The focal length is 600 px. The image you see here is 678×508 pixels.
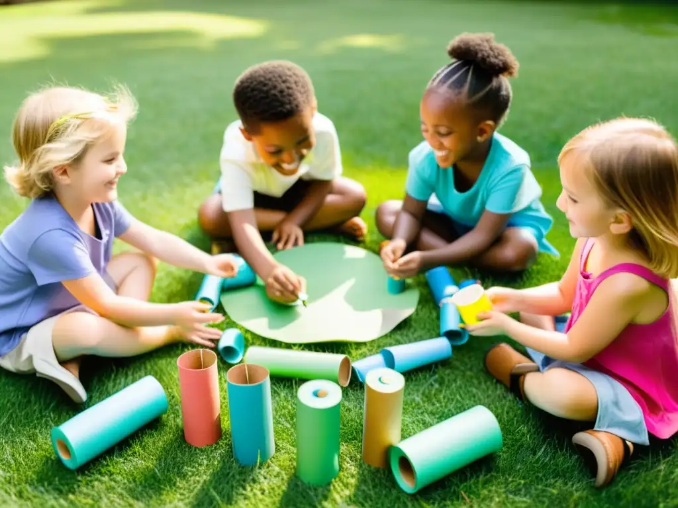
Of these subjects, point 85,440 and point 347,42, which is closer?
point 85,440

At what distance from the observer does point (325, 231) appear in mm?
3193

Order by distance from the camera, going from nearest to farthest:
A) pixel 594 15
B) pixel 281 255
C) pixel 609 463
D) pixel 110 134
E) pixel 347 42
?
pixel 609 463
pixel 110 134
pixel 281 255
pixel 347 42
pixel 594 15

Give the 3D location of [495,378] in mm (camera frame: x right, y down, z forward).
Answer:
(551, 439, 2117)

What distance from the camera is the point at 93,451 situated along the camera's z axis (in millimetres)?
1727

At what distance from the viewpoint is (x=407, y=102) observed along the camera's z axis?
533 centimetres

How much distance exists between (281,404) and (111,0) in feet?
44.6

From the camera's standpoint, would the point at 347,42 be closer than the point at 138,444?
No

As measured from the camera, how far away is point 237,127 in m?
2.82

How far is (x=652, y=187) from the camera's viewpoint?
1532 mm

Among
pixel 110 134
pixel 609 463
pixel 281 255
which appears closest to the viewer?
pixel 609 463

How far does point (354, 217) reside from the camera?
10.4 feet

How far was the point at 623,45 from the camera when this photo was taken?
7.68m

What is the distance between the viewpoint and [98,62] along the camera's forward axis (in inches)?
273

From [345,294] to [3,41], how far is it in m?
7.84

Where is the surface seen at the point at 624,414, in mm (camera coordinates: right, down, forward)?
(821, 463, 1733)

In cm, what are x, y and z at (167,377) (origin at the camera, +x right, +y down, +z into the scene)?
(-61, 44, 213)

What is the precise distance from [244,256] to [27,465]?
3.98 feet

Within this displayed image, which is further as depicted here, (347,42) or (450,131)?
(347,42)

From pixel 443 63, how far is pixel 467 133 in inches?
191

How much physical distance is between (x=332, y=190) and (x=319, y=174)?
0.39ft

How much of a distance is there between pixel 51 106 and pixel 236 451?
122 centimetres

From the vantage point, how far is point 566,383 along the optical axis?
1.79m
